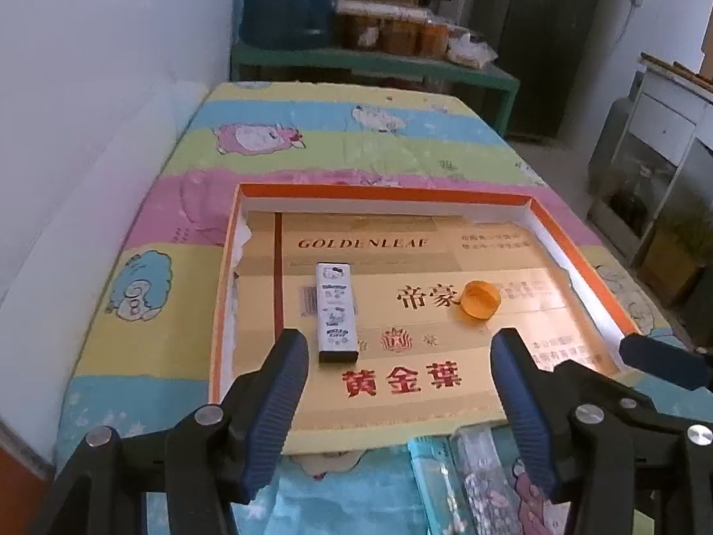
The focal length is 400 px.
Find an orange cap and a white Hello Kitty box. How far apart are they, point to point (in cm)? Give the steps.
Orange cap: pixel (479, 298), depth ≈ 30.1 cm
White Hello Kitty box: pixel (335, 311), depth ≈ 25.6 cm
Difference in the image plane ≈ 10.3 cm
Depth difference = 30.1 - 25.6 = 4.5 cm
Total distance = √(difference in the image plane² + depth difference²) = √(10.3² + 4.5²) = 11.2 cm
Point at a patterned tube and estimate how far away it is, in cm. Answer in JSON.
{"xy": [487, 492], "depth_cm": 16.9}
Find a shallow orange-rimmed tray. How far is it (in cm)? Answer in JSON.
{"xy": [386, 190], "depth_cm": 36.7}
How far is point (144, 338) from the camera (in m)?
0.216
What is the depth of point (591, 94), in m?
2.143
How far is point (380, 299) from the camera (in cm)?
28.9
